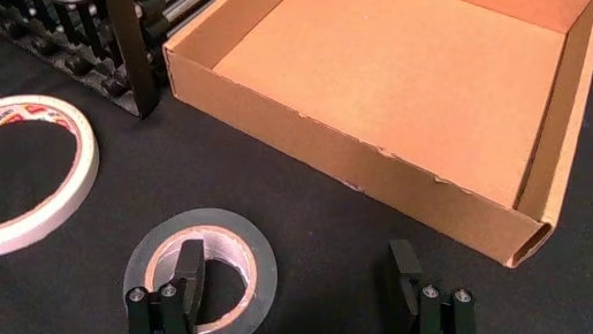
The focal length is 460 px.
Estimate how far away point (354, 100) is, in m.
0.272
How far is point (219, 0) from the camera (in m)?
0.271
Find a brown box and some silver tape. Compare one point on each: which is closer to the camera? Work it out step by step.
Brown box: pixel (290, 134), depth ≈ 23.0 cm
Silver tape: pixel (259, 250), depth ≈ 19.5 cm
Depths: 19.5 < 23.0
Closer: silver tape
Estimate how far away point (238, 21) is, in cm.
29.4
